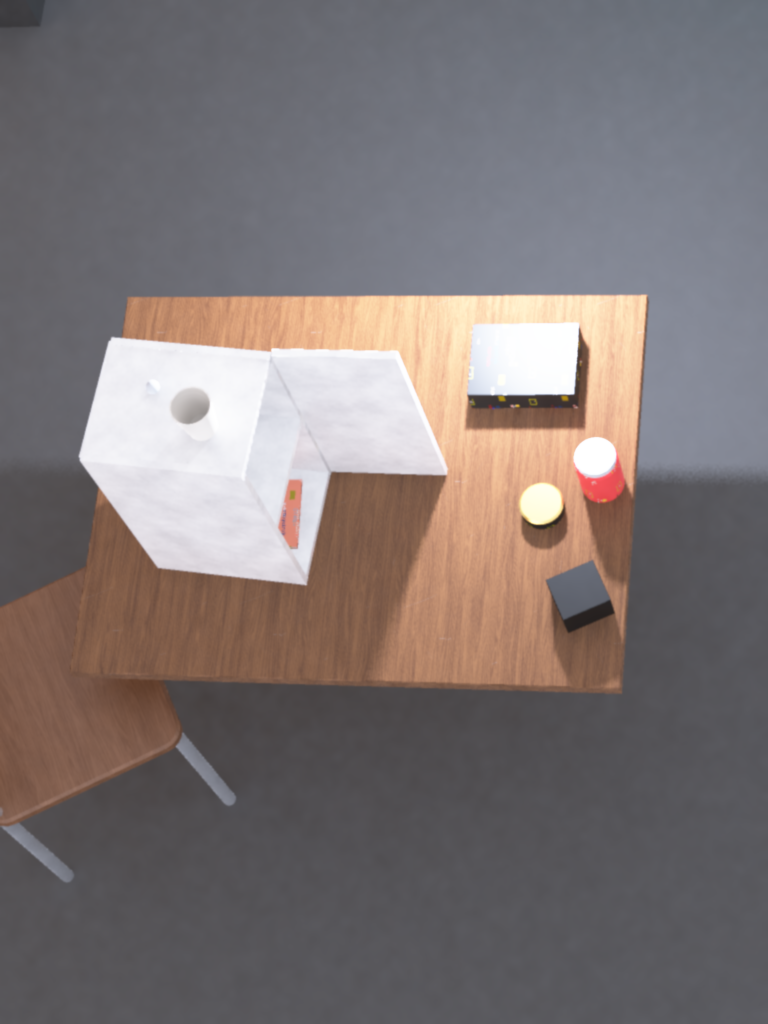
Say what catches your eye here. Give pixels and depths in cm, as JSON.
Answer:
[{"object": "cup", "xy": [194, 412], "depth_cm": 462.9}, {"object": "box", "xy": [580, 596], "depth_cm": 483.3}]

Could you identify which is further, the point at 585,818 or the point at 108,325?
the point at 108,325

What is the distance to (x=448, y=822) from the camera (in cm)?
542.3

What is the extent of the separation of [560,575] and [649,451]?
0.88 metres

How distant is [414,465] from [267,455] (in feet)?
1.07

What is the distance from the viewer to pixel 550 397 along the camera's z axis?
5.03m

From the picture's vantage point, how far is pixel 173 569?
5.10m

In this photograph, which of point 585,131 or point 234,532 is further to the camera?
point 585,131

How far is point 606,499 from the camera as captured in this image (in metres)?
4.96

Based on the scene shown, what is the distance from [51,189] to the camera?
624.9cm

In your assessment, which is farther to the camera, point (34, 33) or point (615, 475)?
point (34, 33)

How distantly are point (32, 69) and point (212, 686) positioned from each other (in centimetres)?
171.2

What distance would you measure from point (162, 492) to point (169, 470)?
0.382 feet

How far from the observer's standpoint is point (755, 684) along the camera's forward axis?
5.41 m

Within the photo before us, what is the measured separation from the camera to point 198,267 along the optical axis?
608.1cm

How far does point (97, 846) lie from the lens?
5557 millimetres

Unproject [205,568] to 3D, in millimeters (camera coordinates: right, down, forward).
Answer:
(-345, 109, 5057)

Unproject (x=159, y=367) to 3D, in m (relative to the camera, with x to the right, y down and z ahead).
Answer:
(-0.403, -0.259, 4.697)
